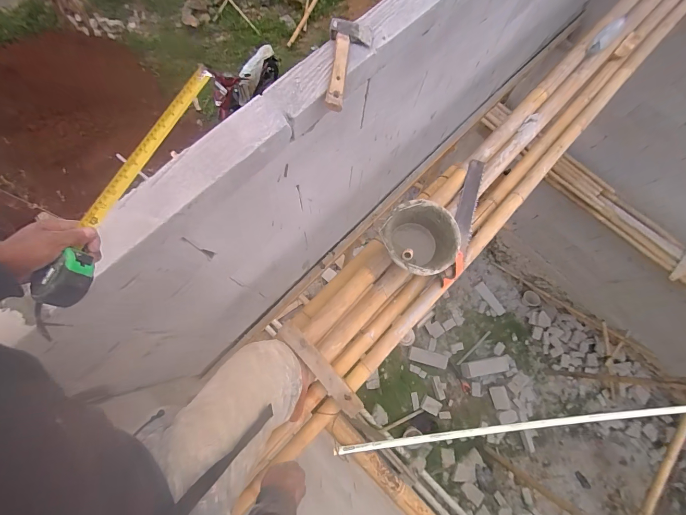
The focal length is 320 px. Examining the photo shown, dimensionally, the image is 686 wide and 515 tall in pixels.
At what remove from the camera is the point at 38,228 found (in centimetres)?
41.4

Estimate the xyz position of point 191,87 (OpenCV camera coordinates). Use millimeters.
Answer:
(-256, -285, 541)

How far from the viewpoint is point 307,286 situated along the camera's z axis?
1.956 metres

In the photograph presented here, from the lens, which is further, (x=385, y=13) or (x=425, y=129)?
(x=425, y=129)

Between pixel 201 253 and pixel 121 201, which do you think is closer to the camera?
pixel 121 201

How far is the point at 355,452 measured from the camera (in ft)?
3.552

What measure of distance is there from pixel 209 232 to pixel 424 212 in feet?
2.198

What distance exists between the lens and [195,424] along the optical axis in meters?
0.477

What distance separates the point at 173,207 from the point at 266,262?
633 mm

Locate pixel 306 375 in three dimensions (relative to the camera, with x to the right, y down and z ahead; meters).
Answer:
(-0.122, 0.389, 1.058)

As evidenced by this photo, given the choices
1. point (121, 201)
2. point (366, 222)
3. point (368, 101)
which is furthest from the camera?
point (366, 222)

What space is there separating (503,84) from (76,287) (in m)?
2.563

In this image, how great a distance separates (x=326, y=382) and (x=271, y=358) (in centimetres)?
42.9

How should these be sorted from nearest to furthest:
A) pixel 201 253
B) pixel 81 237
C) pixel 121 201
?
1. pixel 81 237
2. pixel 121 201
3. pixel 201 253

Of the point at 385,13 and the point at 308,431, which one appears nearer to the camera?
the point at 385,13

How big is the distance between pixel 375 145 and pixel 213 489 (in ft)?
3.734

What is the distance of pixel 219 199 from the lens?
70.3cm

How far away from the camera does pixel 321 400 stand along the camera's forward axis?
1.082 m

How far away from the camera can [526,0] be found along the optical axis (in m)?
1.297

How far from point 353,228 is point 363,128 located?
91.5 cm

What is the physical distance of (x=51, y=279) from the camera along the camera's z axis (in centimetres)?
40.6

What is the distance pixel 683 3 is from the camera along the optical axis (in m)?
1.647

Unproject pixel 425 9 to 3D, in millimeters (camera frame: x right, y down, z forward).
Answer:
(199, -598, 787)
